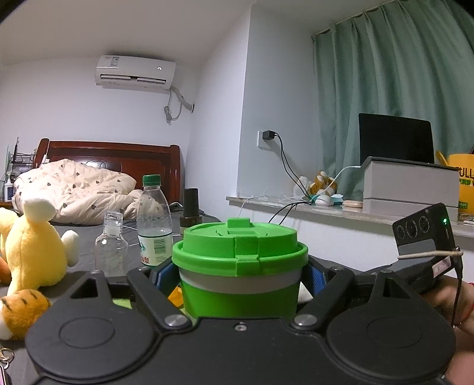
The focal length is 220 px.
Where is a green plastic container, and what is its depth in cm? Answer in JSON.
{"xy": [239, 268], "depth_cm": 9.6}
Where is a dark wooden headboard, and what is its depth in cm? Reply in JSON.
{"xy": [137, 160], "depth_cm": 184.1}
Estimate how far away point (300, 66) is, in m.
1.27
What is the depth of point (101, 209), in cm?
87.2
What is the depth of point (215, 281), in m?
0.10
